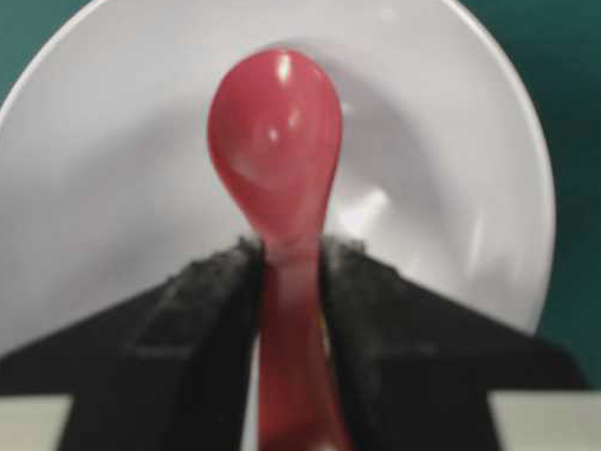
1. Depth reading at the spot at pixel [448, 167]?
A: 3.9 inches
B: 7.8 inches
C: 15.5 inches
B
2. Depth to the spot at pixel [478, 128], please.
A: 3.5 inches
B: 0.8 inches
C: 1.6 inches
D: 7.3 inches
D
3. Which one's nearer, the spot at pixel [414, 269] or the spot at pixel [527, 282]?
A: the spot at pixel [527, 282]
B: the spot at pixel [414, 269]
A
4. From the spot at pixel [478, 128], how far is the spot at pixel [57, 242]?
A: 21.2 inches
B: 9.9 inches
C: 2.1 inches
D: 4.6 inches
D
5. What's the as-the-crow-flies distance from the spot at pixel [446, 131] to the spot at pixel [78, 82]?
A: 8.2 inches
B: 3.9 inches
B
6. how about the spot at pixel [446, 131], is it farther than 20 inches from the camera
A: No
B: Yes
A
